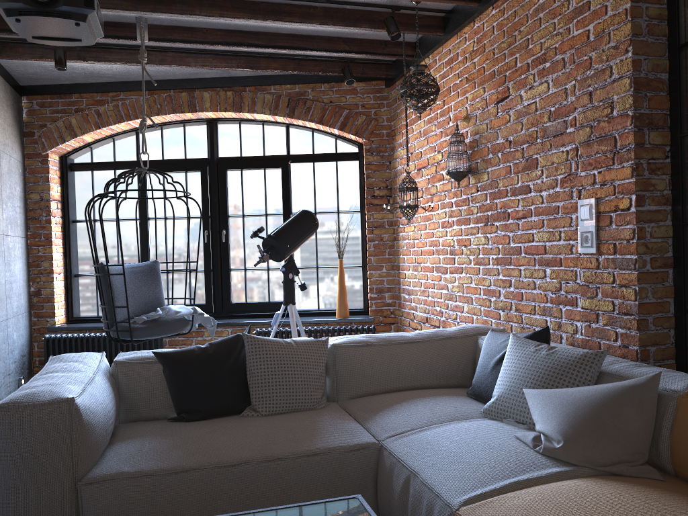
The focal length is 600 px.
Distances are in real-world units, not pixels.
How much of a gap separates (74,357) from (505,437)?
1.96 meters

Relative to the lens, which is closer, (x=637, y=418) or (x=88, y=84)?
(x=637, y=418)

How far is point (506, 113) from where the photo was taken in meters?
3.48

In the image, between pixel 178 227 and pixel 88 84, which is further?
pixel 178 227

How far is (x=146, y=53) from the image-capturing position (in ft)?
13.3

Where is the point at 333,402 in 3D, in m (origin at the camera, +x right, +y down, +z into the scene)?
(-0.05, 0.71, 2.99)

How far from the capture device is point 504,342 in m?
2.76

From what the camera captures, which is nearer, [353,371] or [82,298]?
[353,371]

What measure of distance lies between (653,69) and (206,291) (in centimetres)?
425

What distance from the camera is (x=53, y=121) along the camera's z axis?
5.46 m

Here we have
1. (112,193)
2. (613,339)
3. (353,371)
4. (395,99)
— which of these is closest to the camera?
(613,339)

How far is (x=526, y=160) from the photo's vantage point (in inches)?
130

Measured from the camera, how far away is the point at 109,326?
12.9 ft

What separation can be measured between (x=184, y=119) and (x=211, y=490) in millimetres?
4203

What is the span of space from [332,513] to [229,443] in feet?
2.68

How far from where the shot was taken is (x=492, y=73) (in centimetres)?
362

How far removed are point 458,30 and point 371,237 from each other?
6.56 feet

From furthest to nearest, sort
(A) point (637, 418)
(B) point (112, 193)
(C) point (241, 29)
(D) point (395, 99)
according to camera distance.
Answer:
(D) point (395, 99) → (C) point (241, 29) → (B) point (112, 193) → (A) point (637, 418)

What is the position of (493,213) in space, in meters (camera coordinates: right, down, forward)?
(0.92, -0.30, 3.67)

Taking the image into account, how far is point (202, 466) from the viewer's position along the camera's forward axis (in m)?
2.17

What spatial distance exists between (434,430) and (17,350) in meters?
4.05

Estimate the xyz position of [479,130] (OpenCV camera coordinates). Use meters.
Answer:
(0.86, -0.84, 3.80)

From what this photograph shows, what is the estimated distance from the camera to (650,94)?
2.55m
